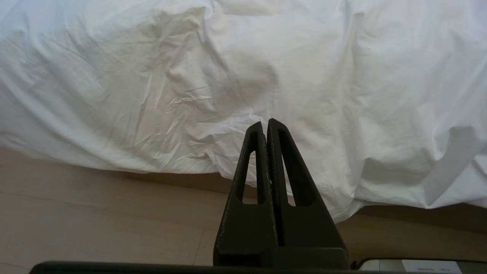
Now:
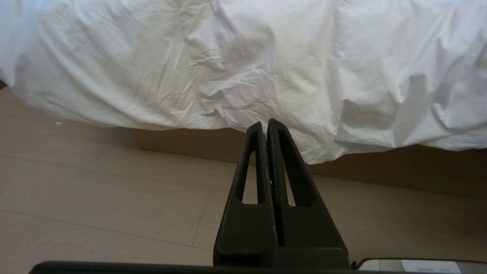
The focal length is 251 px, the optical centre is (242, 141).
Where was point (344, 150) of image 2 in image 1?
[361, 204]
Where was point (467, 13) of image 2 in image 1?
out of view
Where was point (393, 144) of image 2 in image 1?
[425, 204]
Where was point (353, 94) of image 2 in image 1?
[377, 150]
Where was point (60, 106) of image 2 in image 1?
[25, 146]
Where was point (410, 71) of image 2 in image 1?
[451, 120]
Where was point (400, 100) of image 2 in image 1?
[437, 157]
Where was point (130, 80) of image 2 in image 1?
[103, 121]
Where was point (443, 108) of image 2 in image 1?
out of view
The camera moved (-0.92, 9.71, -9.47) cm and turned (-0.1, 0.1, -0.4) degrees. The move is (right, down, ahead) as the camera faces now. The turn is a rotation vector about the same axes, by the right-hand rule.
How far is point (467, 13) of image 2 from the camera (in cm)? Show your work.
Same point in image 1: out of view, so can't triangulate
Depth ≈ 41.4 cm
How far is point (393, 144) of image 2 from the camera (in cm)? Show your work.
Same point in image 1: (425, 204)
Lens distortion: small
With the camera's turn undone = (425, 204) rotated by (0.1, -0.1, 0.4) degrees = (424, 205)
Disparity in y = 205 - 144 = 61 px
Pixels from centre = 205 - 141 = 64 px
Depth = (focal length × move down - pixels from centre × move ahead) / disparity = (251 × 9.71 - 64 × (-9.47)) / 61 = (2437.21 - (-606.08)) / 61 = 3043.29 / 61 = 49.9 cm
